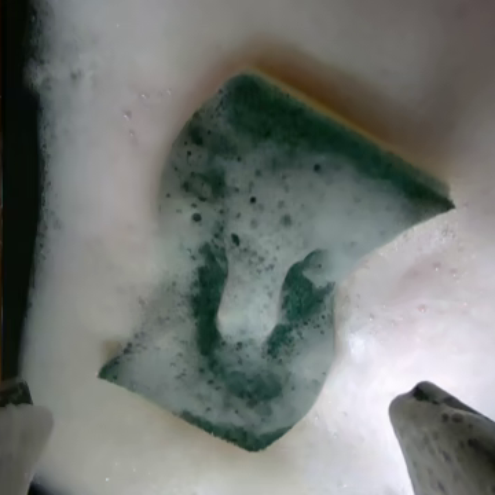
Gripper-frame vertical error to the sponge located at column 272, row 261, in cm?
Roughly 0.8 centimeters up.
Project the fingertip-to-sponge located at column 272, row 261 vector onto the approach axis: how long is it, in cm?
5.1 centimeters or so.
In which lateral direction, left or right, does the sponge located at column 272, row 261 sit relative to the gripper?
Right.
